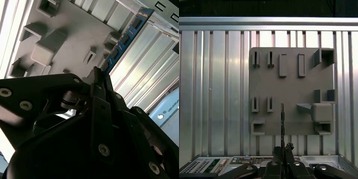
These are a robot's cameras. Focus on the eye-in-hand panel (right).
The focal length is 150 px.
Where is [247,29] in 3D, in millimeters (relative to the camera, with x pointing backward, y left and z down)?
(-379, 52, -152)

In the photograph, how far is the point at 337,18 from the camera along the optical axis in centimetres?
37.6

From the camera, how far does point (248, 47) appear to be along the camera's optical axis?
1.231 feet

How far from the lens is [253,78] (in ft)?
1.20

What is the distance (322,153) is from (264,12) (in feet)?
3.75

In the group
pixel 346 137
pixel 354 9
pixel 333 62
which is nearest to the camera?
pixel 333 62

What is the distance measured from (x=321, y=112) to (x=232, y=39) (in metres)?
0.28

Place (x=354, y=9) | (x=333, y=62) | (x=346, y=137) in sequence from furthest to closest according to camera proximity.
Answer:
(x=354, y=9) → (x=346, y=137) → (x=333, y=62)

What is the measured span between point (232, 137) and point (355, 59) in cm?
36.8

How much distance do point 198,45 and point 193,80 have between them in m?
0.09

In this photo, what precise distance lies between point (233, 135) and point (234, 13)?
3.607 feet

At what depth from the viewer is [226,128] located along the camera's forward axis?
365 millimetres

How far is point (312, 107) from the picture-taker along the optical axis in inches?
8.99

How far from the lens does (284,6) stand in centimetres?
118.8

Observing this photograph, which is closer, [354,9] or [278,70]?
[278,70]

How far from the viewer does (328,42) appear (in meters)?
0.37

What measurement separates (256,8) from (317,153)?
1176 millimetres

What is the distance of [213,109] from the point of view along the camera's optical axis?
0.37 m

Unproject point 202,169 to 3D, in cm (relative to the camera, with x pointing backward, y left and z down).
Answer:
(-28.8, 12.9, 15.7)

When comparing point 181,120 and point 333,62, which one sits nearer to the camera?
point 333,62

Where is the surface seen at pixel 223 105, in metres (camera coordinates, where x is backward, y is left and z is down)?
(-0.368, 0.112, 0.039)

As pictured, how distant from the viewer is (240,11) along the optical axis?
118.2 cm
